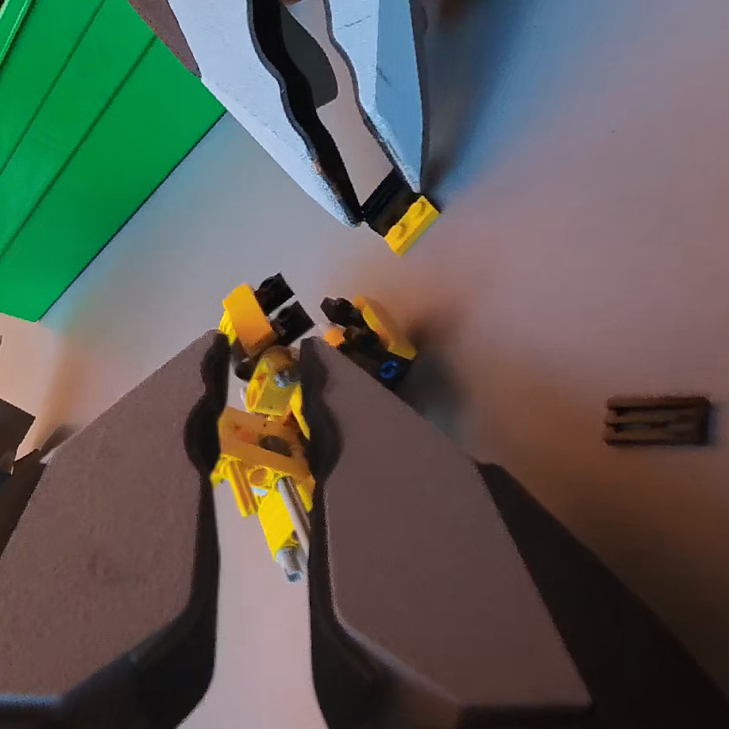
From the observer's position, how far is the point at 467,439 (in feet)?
0.50

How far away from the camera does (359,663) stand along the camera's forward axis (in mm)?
68

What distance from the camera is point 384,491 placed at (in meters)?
0.09

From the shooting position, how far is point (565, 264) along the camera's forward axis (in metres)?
0.15

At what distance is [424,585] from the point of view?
77 millimetres

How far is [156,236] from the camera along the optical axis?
343 mm

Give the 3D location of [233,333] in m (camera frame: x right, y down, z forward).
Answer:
(-0.031, -0.007, 0.146)

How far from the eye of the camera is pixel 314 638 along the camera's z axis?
7.4 cm

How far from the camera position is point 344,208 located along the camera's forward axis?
0.624 ft

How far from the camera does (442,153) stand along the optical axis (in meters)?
0.20
